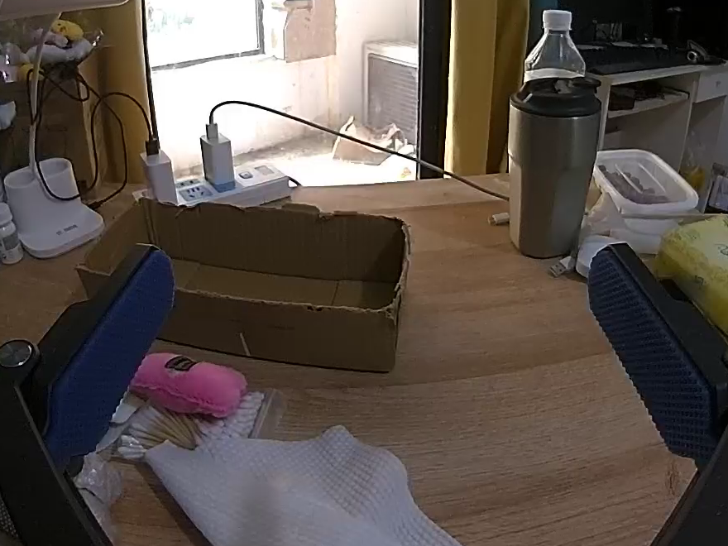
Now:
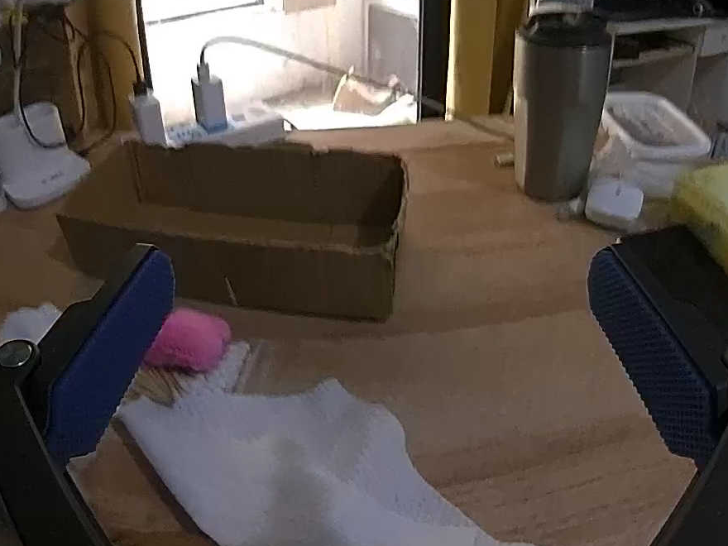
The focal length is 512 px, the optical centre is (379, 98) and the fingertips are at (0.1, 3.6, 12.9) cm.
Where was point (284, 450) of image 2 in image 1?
[297, 487]
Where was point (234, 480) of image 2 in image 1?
[251, 513]
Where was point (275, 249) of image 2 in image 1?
[284, 307]
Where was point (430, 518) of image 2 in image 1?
out of view
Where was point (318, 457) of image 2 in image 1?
[328, 494]
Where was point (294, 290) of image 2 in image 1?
[304, 345]
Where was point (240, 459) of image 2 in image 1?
[256, 495]
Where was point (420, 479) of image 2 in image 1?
[421, 514]
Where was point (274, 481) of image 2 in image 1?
[288, 513]
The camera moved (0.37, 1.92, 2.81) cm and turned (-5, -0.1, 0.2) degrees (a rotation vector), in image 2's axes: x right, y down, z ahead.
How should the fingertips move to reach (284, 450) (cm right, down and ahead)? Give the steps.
In image 1: (297, 487)
Lens distortion: too large to triangulate
Depth ≈ 20.3 cm
Right of the camera ≈ -4.6 cm
Down from the camera ≈ 17.2 cm
Offset = (right, down, depth) - fingertips = (-4.6, 17.2, 20.3) - (0.1, 3.6, 12.9) = (-4.7, 13.6, 7.4) cm
Would the fingertips close on that exact spot? no
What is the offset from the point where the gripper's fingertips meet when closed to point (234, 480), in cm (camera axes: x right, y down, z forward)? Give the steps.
In image 1: (251, 513)
Lens distortion: too large to triangulate
Depth ≈ 17.8 cm
Right of the camera ≈ -6.6 cm
Down from the camera ≈ 17.4 cm
Offset = (right, down, depth) - fingertips = (-6.6, 17.4, 17.8) - (0.1, 3.6, 12.9) = (-6.7, 13.8, 4.9) cm
Would the fingertips close on that exact spot? no
